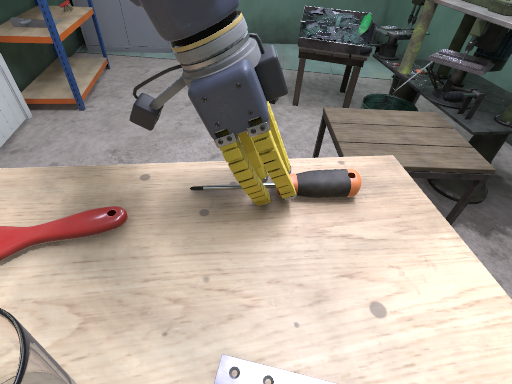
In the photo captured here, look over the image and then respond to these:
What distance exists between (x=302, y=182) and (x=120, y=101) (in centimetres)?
248.1

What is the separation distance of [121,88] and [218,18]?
9.062ft

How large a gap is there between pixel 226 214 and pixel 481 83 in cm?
212.1

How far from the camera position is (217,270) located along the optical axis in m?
0.27

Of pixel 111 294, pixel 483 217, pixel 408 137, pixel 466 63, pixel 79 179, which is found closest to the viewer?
pixel 111 294

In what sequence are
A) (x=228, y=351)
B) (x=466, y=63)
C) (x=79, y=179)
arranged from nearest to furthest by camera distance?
(x=228, y=351) → (x=79, y=179) → (x=466, y=63)

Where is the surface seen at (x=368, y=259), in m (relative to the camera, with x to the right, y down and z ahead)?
(0.114, 0.068, 0.291)

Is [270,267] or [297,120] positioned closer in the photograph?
[270,267]

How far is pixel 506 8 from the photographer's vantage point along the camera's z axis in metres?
1.23

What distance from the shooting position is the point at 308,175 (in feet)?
1.11

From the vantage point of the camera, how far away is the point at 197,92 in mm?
220

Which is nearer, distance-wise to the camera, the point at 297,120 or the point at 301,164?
the point at 301,164

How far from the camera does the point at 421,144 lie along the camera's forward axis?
1.19 meters

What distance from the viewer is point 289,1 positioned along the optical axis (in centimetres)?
351.7

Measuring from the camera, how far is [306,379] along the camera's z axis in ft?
0.68

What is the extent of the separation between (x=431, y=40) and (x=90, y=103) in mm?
3354

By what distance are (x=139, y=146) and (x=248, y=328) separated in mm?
1922

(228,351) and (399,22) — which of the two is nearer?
(228,351)

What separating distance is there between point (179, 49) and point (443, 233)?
12.87 inches

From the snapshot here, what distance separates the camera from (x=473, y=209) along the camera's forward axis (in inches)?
66.43

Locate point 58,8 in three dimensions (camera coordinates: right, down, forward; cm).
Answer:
(-166.5, -154.7, 242.7)

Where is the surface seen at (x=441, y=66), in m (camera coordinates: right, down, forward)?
(1.131, -0.765, 1.756)

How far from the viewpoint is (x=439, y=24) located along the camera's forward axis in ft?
9.48
